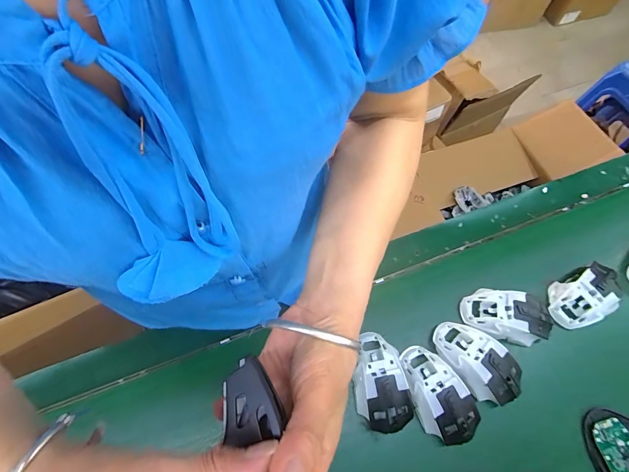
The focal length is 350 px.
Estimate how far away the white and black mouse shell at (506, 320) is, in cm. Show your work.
Edges: (459, 302), (552, 327)
Actual span ~ 12.9 cm
Span in the image = sqrt((552 - 459)**2 + (327 - 302)**2) = 96 px
Distance = focal length * actual span / span in the image = 350 * 12.9 / 96 = 47.0 cm
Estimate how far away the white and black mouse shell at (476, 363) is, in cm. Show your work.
Edges: (445, 322), (512, 400)
Actual span ~ 13.2 cm
Span in the image = sqrt((512 - 445)**2 + (400 - 322)**2) = 103 px
Distance = focal length * actual span / span in the image = 350 * 13.2 / 103 = 44.9 cm
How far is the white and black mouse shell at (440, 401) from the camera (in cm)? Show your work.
Edges: (418, 345), (452, 445)
Actual span ~ 13.0 cm
Span in the image = sqrt((452 - 418)**2 + (445 - 345)**2) = 106 px
Distance = focal length * actual span / span in the image = 350 * 13.0 / 106 = 42.9 cm
